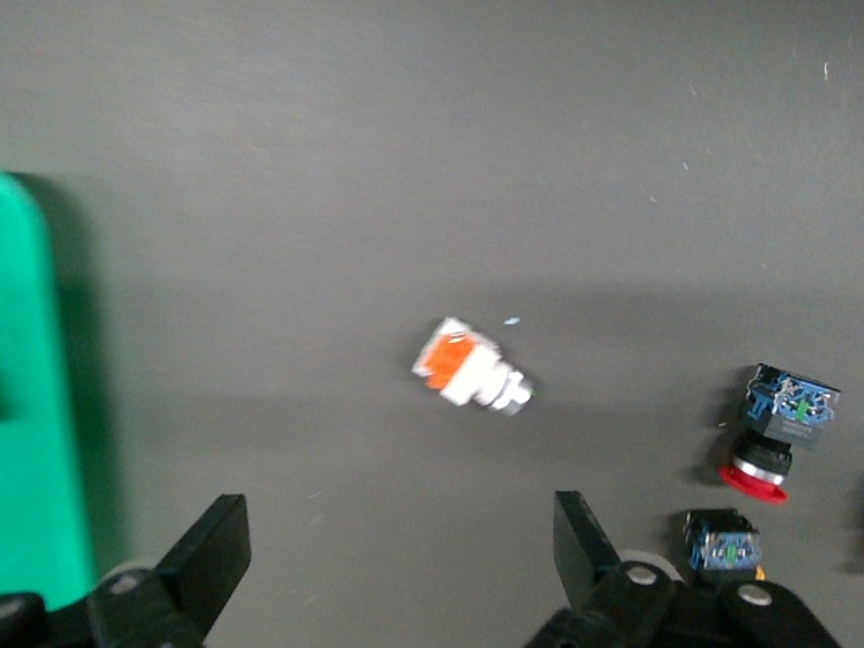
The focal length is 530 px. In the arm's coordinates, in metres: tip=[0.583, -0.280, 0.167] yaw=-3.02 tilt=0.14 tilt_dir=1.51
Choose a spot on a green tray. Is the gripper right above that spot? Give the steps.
Green tray: pixel (46, 554)
Spot straight below the gripper: (424, 382)
Offset right in the image ≈ -0.271 m
Offset up in the image ≈ -0.134 m
Image right, in the arm's axes = (cos(yaw), sin(yaw)) = (cos(-3.02), sin(-3.02)) = (-0.993, -0.121)
Image up, in the arm's axes = (-sin(yaw), cos(yaw)) = (0.121, -0.993)
Move = offset right × image right + offset up × image up = -0.271 × (-0.993, -0.121) + (-0.134) × (0.121, -0.993) = (0.253, 0.166) m
New position = tip + move = (0.583, -0.280) + (0.253, 0.166) = (0.836, -0.114) m
Distance to move = √(0.253² + 0.166²) = 0.303 m
Lined up (within 0.02 m)? 0.303 ≥ 0.02, so no
